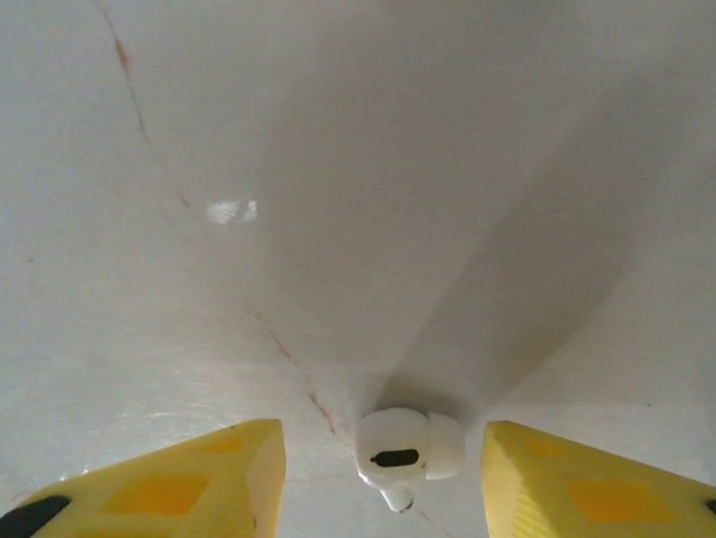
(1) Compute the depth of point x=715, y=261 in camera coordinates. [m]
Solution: About 0.073 m
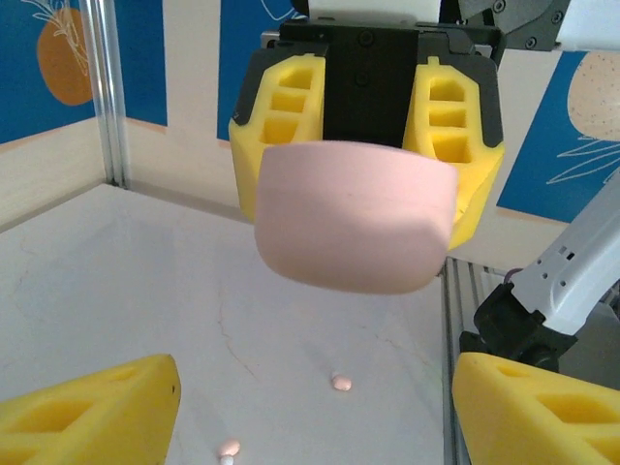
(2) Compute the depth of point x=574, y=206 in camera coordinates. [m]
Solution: About 0.639 m
